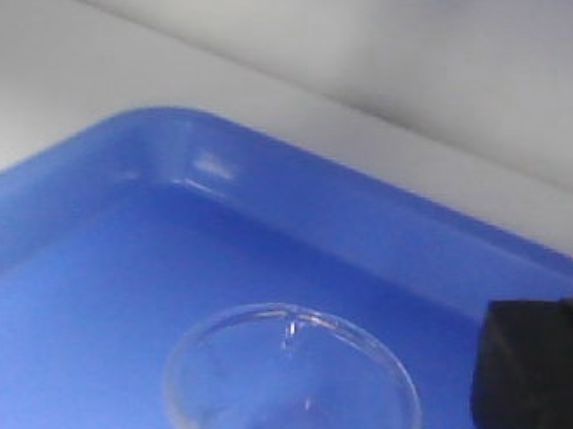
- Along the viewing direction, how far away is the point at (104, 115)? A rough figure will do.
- 18 inches from the camera.
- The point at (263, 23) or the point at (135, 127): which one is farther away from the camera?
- I think the point at (263, 23).
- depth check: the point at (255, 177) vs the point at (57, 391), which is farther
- That's the point at (255, 177).
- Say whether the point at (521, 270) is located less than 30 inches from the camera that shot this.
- yes
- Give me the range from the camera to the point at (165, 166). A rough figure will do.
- The camera is 15 inches from the point at (165, 166).
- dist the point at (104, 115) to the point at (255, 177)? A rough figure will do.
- The distance is about 4 inches.
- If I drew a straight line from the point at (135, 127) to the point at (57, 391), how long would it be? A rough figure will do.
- My estimate is 5 inches.
